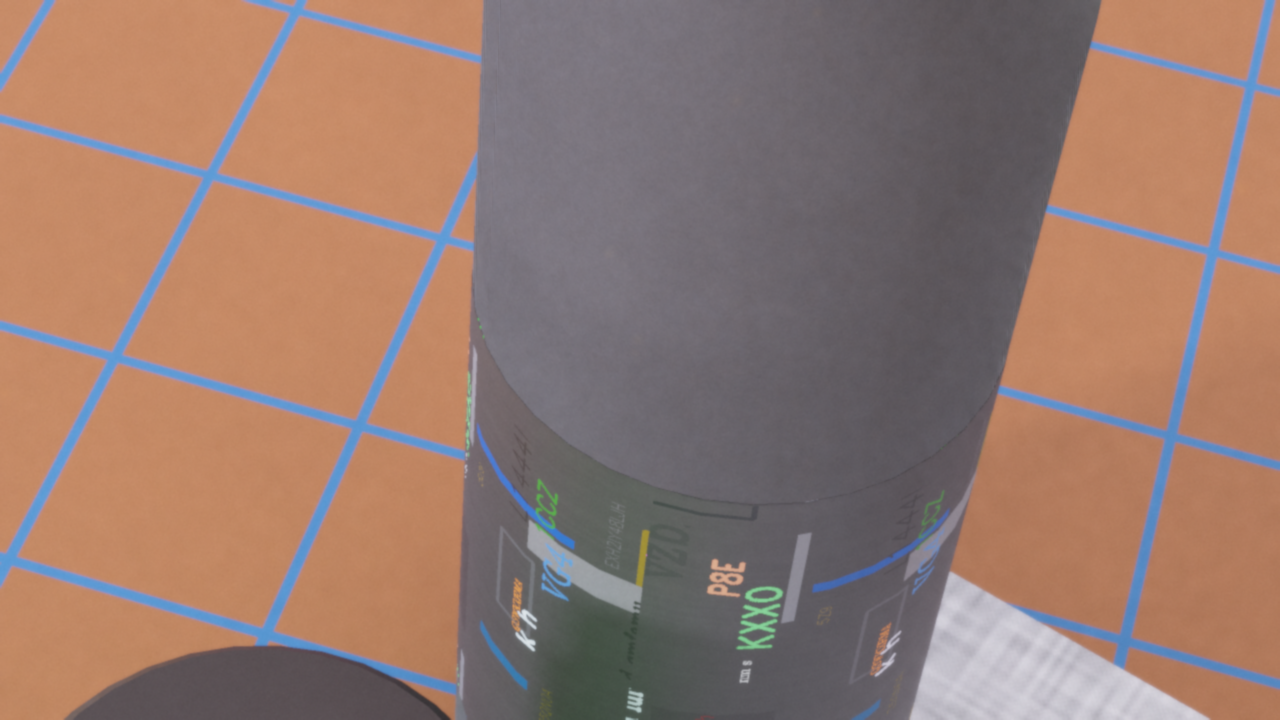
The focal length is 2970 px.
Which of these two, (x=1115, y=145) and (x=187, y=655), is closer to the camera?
(x=187, y=655)

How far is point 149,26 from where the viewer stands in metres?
0.722

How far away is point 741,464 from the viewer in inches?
17.60

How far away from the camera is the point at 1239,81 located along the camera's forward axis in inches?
28.98

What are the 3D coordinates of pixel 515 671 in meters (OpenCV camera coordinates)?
(-0.022, 0.055, 0.521)

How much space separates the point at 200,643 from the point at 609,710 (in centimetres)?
13.6

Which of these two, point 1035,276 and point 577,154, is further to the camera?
point 1035,276

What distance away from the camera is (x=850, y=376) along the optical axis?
0.433 metres

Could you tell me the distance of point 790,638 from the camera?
48.7cm

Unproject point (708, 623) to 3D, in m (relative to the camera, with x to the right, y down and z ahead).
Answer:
(0.011, 0.043, 0.481)

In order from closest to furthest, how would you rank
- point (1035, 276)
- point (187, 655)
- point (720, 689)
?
1. point (187, 655)
2. point (720, 689)
3. point (1035, 276)

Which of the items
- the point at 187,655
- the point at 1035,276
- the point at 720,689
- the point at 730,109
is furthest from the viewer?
the point at 1035,276

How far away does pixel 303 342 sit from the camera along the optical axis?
2.182 ft

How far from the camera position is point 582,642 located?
0.497 meters

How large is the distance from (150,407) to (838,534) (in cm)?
23.2

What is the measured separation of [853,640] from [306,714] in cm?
10.0

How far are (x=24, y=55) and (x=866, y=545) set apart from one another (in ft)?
1.049

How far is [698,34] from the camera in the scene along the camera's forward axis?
0.389 metres

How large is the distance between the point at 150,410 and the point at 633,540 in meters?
0.212

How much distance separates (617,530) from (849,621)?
1.83 inches

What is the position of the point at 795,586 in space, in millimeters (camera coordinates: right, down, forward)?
(25, 36, 474)

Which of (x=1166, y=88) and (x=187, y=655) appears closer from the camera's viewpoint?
(x=187, y=655)

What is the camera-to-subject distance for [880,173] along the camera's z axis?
1.303ft
